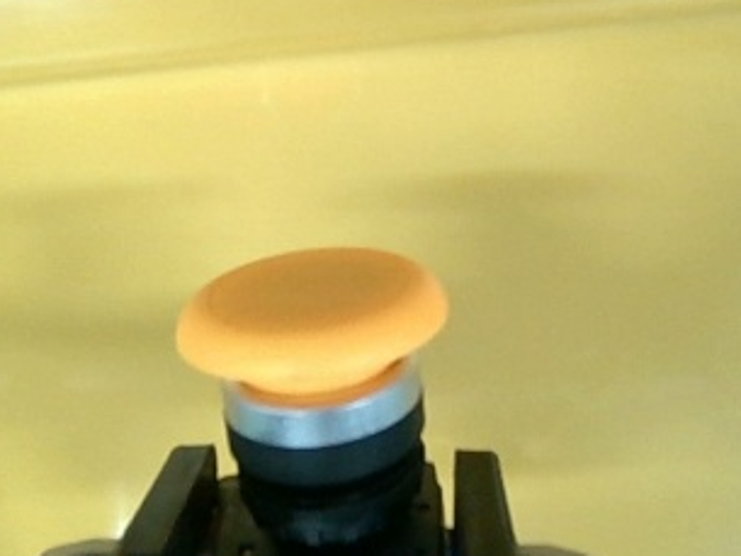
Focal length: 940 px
A gripper closing on the round yellow-orange cap at (x=302, y=324) needs an opening of about 1.5 in.
The round yellow-orange cap at (x=302, y=324) has a depth from the camera of 5.2 in.
